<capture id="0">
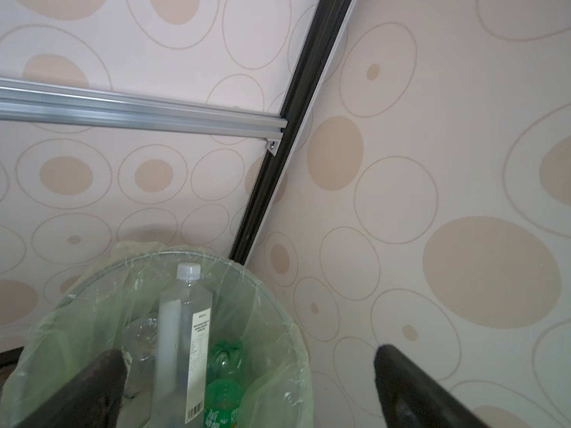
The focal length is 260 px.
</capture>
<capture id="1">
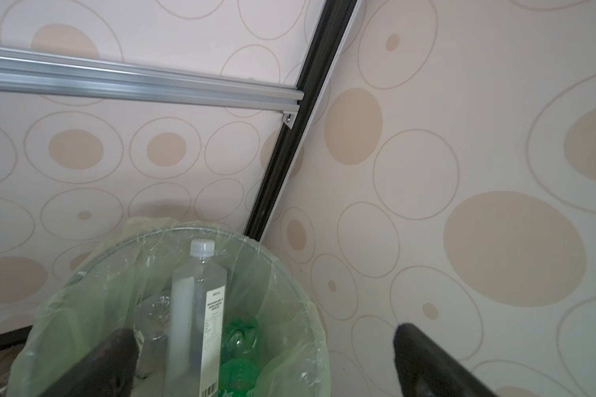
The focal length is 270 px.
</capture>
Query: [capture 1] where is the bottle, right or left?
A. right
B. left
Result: B.
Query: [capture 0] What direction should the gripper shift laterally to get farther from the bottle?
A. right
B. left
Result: A.
